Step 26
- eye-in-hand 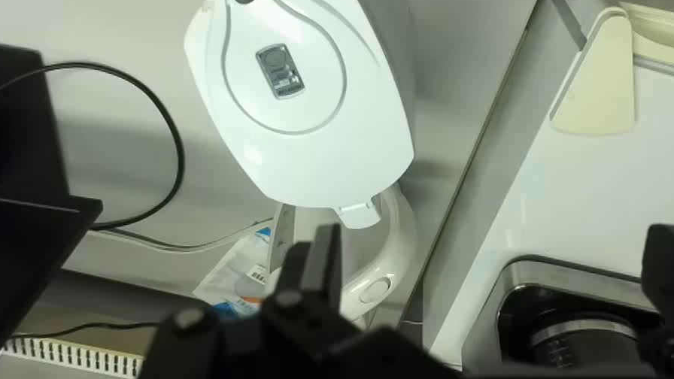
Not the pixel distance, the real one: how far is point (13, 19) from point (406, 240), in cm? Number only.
52.3
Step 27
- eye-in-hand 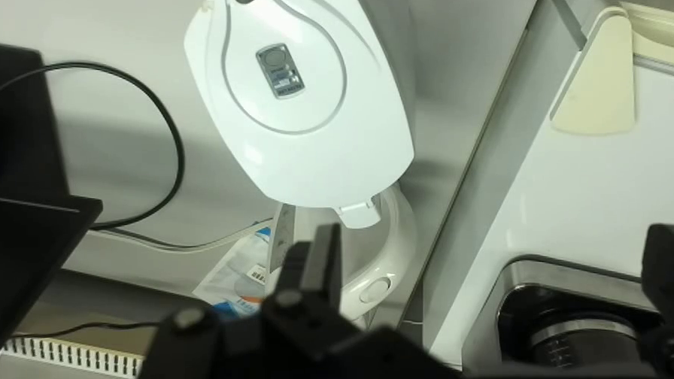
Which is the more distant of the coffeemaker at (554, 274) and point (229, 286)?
point (229, 286)
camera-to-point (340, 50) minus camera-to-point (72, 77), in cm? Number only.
-36.2
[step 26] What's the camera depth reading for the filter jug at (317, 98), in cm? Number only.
38.5
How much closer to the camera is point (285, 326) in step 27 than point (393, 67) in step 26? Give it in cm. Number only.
27.1
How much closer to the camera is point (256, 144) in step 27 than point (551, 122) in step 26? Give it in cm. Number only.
9.2
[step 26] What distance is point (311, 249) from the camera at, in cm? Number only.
14.0
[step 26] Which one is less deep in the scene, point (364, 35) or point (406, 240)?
point (364, 35)
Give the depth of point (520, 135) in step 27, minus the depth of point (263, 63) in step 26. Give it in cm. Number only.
19.2
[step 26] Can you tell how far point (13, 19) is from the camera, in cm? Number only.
67.9
